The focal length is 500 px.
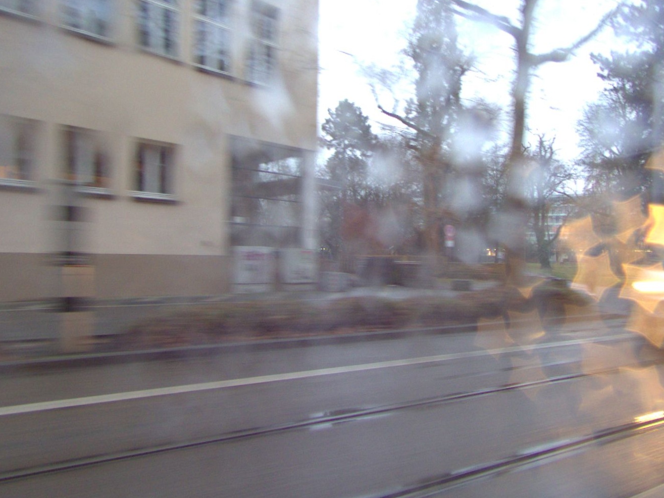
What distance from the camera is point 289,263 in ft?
53.1

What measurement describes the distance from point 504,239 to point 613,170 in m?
28.0

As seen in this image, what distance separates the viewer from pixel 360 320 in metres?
9.12

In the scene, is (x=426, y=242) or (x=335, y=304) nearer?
(x=335, y=304)

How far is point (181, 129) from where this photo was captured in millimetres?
14121

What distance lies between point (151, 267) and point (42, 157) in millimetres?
3663

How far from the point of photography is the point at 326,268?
17.0 m

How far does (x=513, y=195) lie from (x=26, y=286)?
453 inches

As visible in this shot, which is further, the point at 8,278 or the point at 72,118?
the point at 72,118

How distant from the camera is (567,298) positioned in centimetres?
1228

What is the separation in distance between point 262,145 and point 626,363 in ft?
46.1

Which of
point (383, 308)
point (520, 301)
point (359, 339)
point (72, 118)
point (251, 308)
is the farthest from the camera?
point (72, 118)

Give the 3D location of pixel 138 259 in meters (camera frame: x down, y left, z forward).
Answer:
(0.27, 5.17, 13.38)

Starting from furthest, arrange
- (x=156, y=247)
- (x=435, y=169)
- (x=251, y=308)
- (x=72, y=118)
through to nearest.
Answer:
(x=435, y=169), (x=156, y=247), (x=72, y=118), (x=251, y=308)

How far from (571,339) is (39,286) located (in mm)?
11560

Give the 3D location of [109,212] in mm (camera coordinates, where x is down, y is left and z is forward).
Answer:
(-901, 5700, 12863)

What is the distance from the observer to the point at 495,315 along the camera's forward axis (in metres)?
10.7

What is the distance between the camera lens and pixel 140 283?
13.4 m

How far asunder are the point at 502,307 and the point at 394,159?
24890 mm

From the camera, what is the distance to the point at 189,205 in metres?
14.3

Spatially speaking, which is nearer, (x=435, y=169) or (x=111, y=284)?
(x=111, y=284)

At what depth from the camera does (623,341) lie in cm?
818

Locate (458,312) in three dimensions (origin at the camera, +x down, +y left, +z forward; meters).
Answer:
(1.27, -2.63, 10.26)
